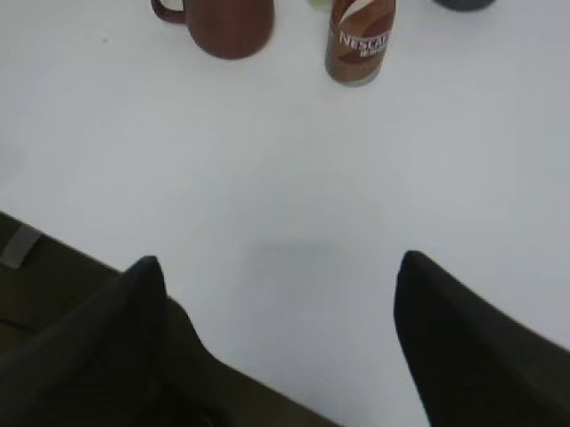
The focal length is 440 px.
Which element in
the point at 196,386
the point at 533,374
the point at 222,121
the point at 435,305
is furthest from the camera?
the point at 222,121

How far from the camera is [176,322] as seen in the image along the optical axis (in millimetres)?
326

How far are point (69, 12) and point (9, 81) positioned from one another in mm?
100

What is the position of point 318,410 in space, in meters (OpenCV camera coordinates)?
(0.021, 0.146, 0.300)

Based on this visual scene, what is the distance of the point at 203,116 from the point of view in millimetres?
408

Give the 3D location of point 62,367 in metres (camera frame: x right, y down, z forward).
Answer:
(-0.036, 0.027, 0.070)

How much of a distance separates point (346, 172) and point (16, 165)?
0.943 feet

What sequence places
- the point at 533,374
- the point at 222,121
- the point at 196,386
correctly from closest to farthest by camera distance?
the point at 533,374 < the point at 196,386 < the point at 222,121

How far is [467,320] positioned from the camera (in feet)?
0.277

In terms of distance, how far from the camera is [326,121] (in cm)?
40.8

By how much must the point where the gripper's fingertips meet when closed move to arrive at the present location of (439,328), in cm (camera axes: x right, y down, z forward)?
(3.4, 0.3, -2.7)

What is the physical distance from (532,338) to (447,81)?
39.6cm

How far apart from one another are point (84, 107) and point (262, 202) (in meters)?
0.195

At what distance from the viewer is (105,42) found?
447 mm

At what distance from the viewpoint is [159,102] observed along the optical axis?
415mm

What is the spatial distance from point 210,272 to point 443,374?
0.268 metres

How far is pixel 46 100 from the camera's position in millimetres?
414

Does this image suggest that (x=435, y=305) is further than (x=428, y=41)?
No

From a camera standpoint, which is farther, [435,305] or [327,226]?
[327,226]

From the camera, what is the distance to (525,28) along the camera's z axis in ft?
1.520

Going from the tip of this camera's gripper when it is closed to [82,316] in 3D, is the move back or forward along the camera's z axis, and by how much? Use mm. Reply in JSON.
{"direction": "back", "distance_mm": 34}

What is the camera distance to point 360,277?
1.120ft

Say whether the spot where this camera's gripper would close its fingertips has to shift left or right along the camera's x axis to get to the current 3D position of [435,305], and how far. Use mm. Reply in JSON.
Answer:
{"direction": "right", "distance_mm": 33}

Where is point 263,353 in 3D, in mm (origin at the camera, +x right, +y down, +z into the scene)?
(-17, 113, 316)

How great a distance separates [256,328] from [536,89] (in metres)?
0.348

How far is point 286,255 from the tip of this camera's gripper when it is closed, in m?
0.229

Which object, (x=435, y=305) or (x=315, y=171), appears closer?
(x=435, y=305)
